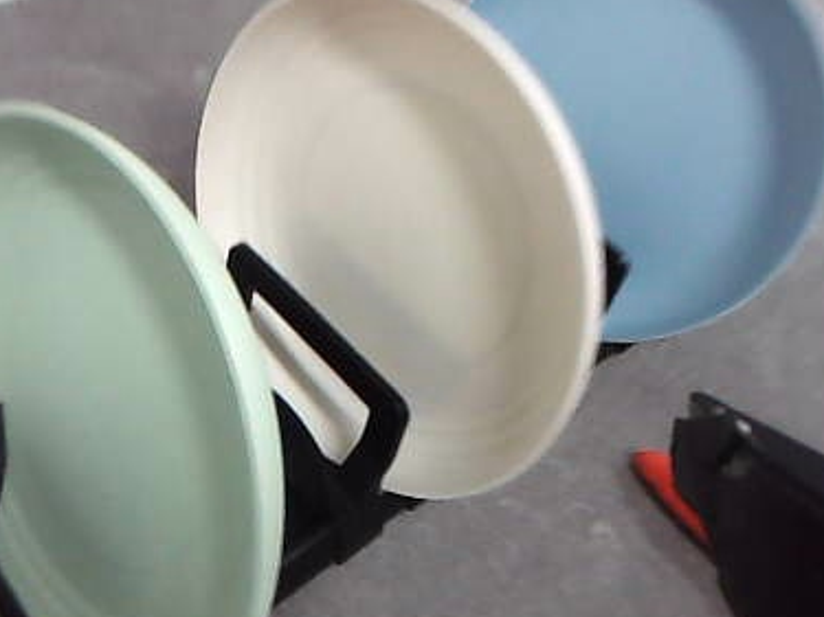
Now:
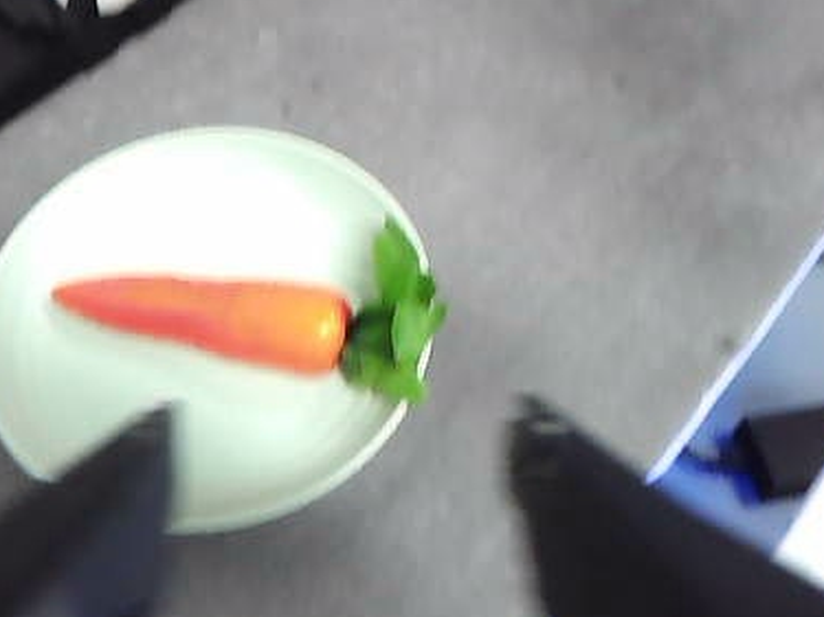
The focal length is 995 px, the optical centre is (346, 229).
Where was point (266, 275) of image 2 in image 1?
out of view
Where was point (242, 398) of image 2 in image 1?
out of view
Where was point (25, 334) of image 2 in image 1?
out of view
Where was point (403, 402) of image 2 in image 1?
out of view
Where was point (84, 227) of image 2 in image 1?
out of view
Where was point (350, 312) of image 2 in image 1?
out of view
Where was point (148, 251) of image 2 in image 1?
out of view
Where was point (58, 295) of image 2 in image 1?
out of view
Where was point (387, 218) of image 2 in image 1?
out of view
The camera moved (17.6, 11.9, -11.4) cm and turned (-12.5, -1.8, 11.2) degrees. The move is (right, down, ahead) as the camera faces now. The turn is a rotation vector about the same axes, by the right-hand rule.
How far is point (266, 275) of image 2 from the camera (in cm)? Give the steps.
Match in image 1: out of view, so can't triangulate
Depth ≈ 48.0 cm
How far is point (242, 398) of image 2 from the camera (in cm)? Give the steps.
Match in image 1: out of view, so can't triangulate
Depth ≈ 44.5 cm
